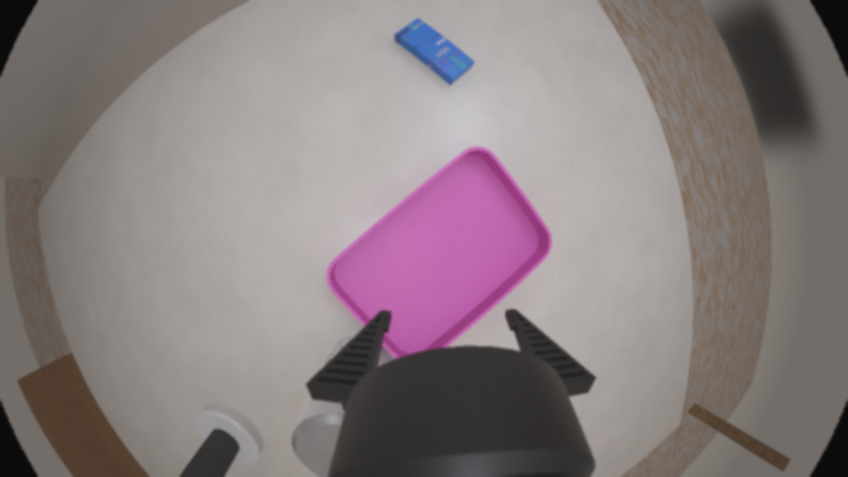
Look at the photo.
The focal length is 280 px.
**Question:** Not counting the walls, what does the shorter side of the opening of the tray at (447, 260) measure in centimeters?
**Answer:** 11.4 cm

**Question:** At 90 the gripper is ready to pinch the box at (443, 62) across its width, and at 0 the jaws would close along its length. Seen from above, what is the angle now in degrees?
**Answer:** 43 deg

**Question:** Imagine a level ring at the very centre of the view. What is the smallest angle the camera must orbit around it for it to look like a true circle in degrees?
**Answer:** 8 deg

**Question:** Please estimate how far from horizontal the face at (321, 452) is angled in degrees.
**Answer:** 0 deg

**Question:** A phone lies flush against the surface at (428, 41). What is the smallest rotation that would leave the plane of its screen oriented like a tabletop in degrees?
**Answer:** 0 deg

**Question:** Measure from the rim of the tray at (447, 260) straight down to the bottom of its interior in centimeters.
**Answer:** 2.0 cm

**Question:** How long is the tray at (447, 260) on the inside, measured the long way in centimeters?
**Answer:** 17.1 cm

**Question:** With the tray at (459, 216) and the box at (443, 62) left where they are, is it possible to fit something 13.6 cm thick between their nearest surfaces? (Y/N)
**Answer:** N

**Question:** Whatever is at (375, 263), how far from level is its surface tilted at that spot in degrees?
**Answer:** 0 deg

